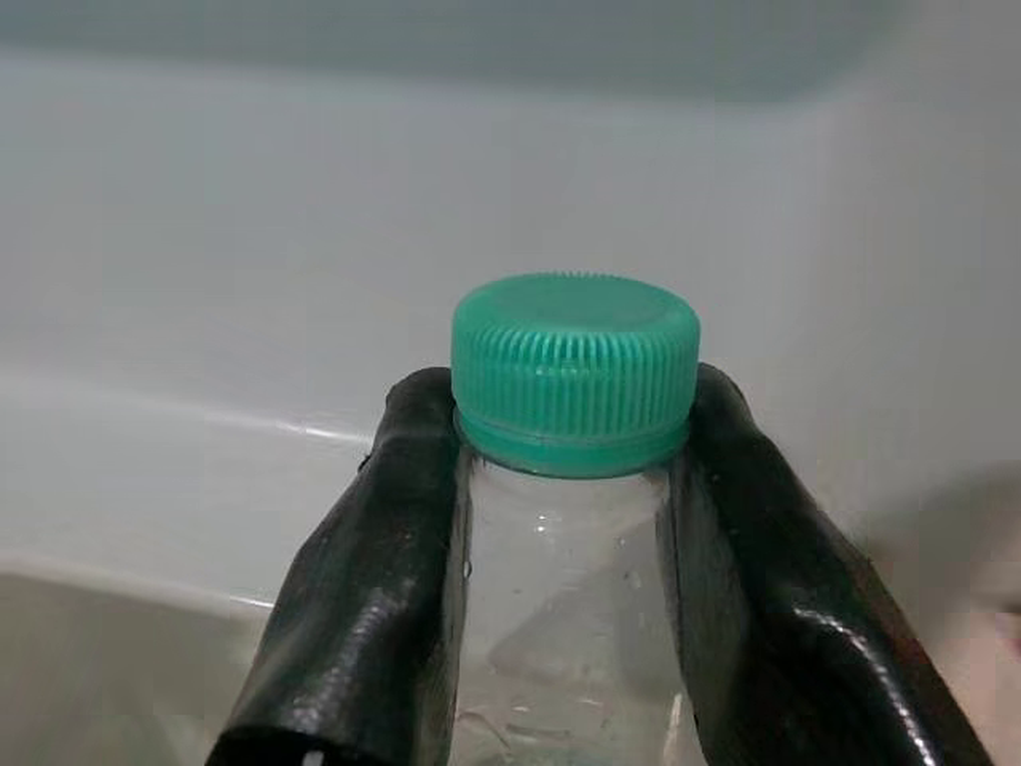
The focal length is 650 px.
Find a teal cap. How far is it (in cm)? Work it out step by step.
Position in the image: (576, 366)
Edge pixels: (452, 371), (695, 379)
Size in the image = √((695 - 452)² + (379 - 371)²) = 243 px
True size ≈ 2.8 cm
Distance from the camera = focal length · true size / size in the image = 650 · 2.8 / 243 = 7.5 cm
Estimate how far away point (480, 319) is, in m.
0.074
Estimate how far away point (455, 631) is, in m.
0.067
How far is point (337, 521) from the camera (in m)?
0.065
